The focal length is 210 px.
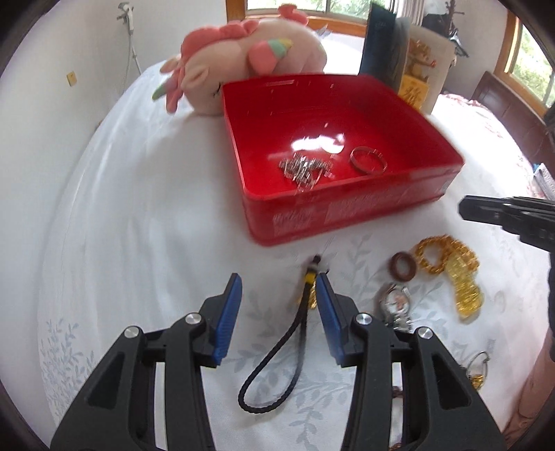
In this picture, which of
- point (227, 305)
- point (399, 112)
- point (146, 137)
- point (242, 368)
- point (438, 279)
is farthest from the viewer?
point (146, 137)

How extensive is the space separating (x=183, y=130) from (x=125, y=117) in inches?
9.99

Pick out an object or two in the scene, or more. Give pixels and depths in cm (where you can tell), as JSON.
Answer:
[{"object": "silver chain", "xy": [305, 168]}, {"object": "watch", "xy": [395, 302], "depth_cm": 15.5}, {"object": "brown ring", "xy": [404, 265]}, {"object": "black cord", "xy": [277, 364]}, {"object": "metal bangle", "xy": [367, 161]}, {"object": "red tray", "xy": [350, 214], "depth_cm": 18.1}]

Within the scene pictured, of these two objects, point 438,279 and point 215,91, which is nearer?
point 438,279

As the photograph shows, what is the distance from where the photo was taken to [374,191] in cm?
16.1

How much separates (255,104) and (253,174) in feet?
0.455

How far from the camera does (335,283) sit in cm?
17.4

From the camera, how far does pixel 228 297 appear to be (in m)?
0.095

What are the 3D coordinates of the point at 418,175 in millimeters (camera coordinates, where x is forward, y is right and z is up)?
(158, 126, 47)

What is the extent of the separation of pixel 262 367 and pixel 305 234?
0.390 feet

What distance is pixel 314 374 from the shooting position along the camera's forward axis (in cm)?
13.6

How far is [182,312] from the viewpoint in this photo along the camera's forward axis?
0.162 m

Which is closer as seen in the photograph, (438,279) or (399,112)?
(438,279)

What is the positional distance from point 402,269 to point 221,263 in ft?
0.560

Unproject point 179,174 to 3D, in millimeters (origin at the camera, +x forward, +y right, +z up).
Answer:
(245, -126, 68)

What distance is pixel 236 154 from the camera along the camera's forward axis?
158mm

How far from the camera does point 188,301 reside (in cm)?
16.7

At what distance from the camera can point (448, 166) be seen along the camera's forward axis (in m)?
0.159
